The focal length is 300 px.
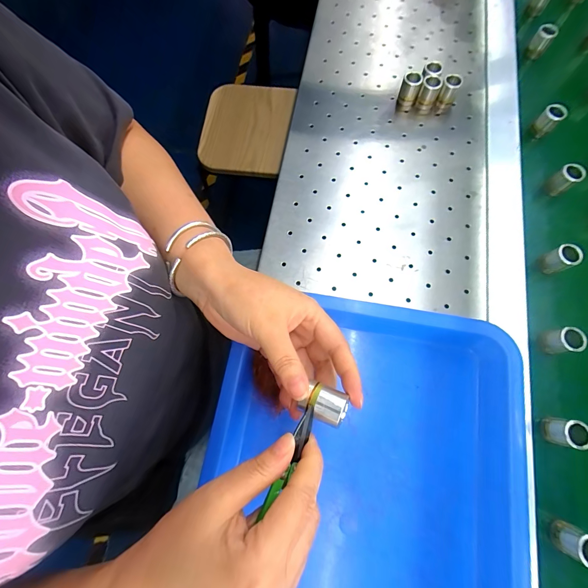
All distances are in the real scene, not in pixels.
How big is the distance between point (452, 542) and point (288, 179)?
15.53 inches

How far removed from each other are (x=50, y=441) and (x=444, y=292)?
0.346 meters

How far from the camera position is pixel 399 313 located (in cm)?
28.7

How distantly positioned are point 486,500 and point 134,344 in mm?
308

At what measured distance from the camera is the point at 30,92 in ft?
0.584

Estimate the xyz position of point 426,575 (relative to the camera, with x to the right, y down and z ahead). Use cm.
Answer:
(10.8, 23.1, 24.9)

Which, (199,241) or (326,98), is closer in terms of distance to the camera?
(199,241)

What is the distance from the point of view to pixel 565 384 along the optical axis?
0.294 m

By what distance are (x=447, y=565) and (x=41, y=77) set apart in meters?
0.455

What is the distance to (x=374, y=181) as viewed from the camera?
1.195 ft

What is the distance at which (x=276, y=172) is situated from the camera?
2.281 feet

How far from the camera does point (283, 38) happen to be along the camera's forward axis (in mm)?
871

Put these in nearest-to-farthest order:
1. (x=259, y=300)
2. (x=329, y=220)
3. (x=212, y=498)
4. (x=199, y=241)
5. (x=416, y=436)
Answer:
(x=212, y=498) → (x=259, y=300) → (x=199, y=241) → (x=416, y=436) → (x=329, y=220)

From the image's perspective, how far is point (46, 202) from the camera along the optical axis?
0.162m

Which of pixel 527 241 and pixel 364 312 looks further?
pixel 527 241

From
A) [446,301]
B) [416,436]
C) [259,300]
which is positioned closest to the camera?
[259,300]

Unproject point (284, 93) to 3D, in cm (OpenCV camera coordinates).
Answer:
(-2.3, -47.3, 71.7)

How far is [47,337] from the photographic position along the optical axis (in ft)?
0.558

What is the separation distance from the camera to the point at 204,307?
0.243m

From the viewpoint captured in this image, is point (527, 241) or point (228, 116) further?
point (228, 116)

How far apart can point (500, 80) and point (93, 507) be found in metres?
1.139

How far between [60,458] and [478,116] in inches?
20.58

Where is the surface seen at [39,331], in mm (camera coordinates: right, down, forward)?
(-140, 21, 167)
